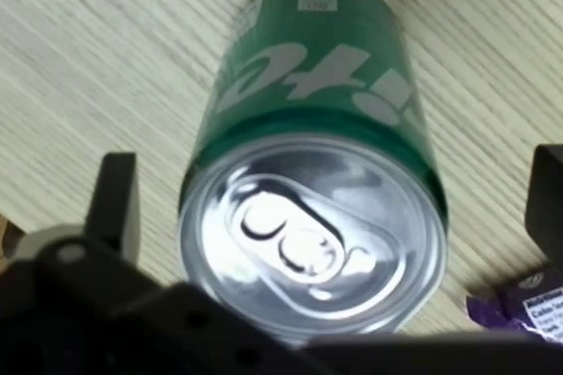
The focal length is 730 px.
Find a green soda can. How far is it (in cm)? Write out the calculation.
Location: (312, 209)
Opposite edges: (186, 174), (428, 142)
Apparent size = sqrt((428 - 186)**2 + (174 - 142)**2) = 244 px
Physical size ~ 5.0 cm
Depth = focal length * physical size / apparent size = 730 * 5.0 / 244 = 15.0 cm
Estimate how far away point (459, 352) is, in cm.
9.2
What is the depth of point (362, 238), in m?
0.143
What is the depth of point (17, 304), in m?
0.108
